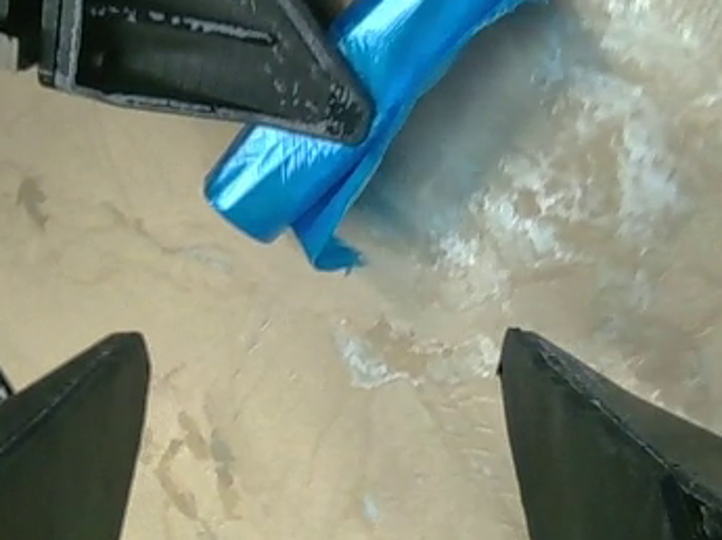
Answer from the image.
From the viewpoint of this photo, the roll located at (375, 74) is 21.9 cm away.
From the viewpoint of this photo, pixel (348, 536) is 27.2 cm away.
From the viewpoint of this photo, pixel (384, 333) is 25.8 cm away.
